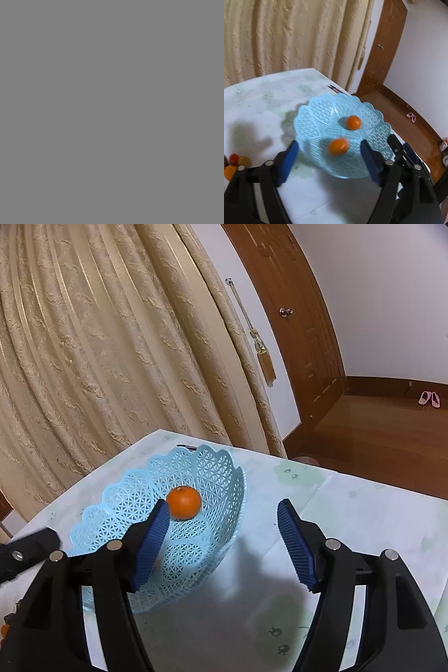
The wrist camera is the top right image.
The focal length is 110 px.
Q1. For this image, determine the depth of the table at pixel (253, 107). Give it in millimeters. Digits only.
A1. 256

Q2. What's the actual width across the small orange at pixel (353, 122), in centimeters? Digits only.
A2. 3.9

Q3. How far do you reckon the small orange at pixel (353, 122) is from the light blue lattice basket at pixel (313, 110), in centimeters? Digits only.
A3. 9.7

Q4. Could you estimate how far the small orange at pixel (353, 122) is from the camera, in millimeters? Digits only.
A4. 244

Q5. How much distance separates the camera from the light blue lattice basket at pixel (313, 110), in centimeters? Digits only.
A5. 24.3

